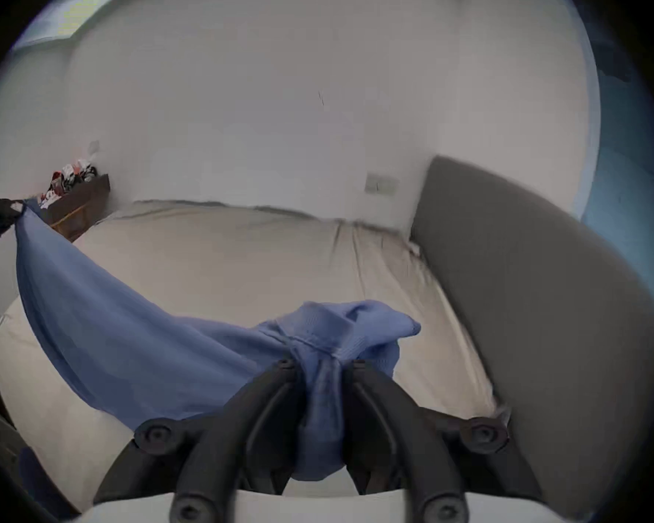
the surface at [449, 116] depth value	0.843 meters
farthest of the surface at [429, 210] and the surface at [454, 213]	the surface at [429, 210]
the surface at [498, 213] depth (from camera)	0.521 meters
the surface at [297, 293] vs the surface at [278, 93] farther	the surface at [278, 93]
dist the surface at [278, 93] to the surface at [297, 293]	0.973 meters
